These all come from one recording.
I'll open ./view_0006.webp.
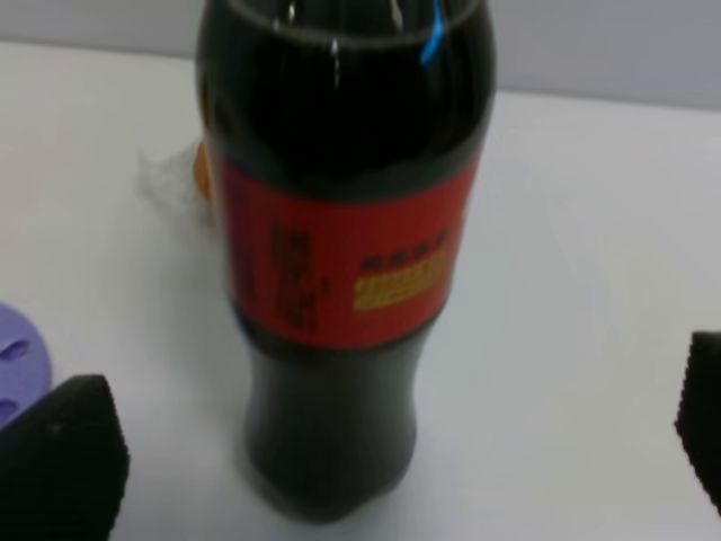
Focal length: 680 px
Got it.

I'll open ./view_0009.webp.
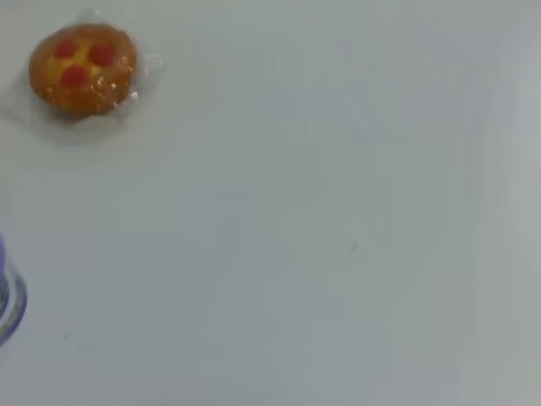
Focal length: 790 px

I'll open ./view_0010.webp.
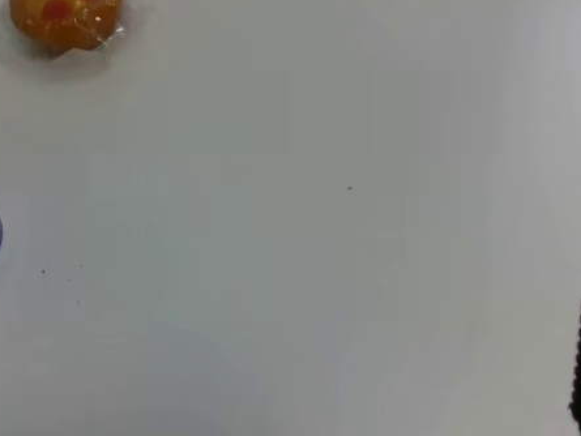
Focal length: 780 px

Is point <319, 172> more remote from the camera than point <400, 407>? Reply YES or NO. YES.
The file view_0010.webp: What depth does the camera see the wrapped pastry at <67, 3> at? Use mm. 518 millimeters.
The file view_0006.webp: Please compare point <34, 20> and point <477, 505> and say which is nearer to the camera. Point <477, 505>.
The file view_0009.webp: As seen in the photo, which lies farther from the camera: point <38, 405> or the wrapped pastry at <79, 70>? The wrapped pastry at <79, 70>.
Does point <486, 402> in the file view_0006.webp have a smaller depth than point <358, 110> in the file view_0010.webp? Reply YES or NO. YES.
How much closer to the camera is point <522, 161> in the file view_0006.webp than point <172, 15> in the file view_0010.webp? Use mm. 108 millimeters.
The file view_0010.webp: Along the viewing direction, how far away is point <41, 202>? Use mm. 462 millimeters.
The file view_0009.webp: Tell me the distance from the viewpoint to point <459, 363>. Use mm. 426 millimeters.
